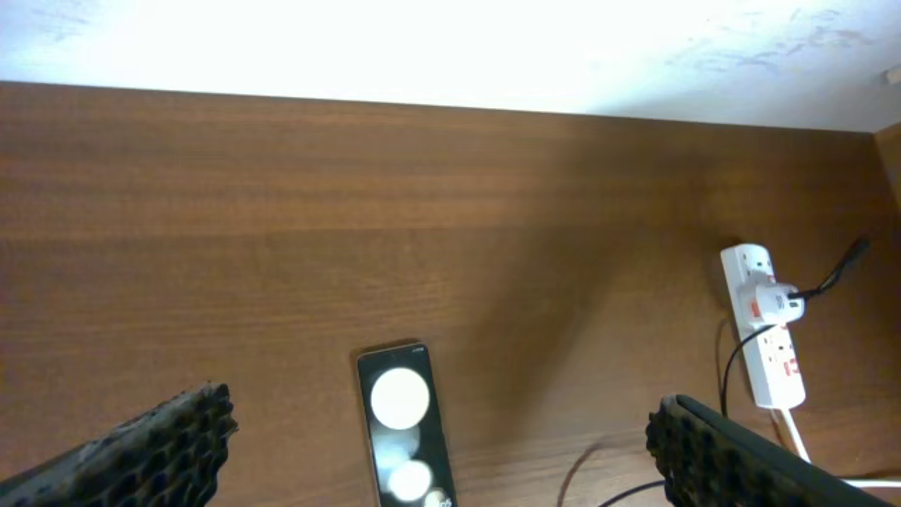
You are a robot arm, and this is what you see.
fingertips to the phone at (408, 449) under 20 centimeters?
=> No.
